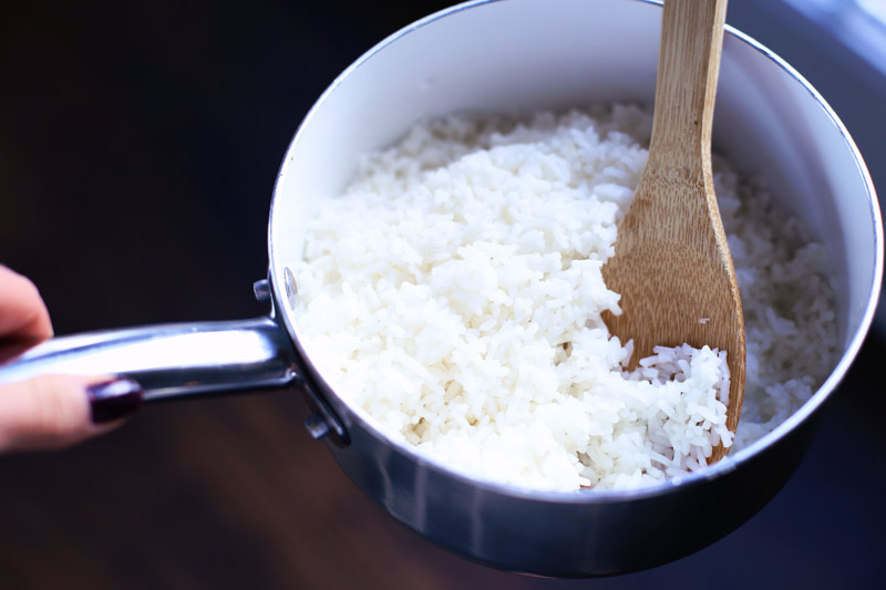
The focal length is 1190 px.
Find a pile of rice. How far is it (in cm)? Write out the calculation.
Position in the image: (529, 300)
Endpoints: (304, 256), (831, 362)
Span in pixels = √((831 - 304)² + (362 - 256)²) = 538 px
Physical span ≈ 15.3 cm
Distance = focal length × physical span / span in pixels = 1190 × 15.3 / 538 = 33.8 cm
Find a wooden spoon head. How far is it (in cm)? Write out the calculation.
Position in the image: (678, 276)
Endpoints: (651, 165), (720, 457)
Span in pixels = √((720 - 651)² + (457 - 165)²) = 300 px
Physical span ≈ 8.6 cm
Distance = focal length × physical span / span in pixels = 1190 × 8.6 / 300 = 34.1 cm
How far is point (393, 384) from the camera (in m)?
0.320
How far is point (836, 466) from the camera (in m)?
0.401
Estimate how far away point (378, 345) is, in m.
0.335
